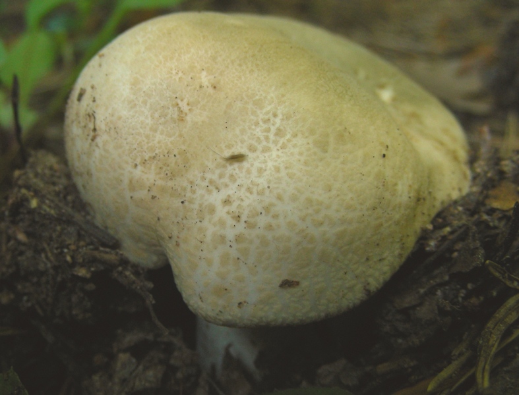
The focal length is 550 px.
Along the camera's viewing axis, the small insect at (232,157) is 103 mm out.
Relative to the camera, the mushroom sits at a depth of 102 mm.
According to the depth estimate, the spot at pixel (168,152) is 106 mm from the camera.
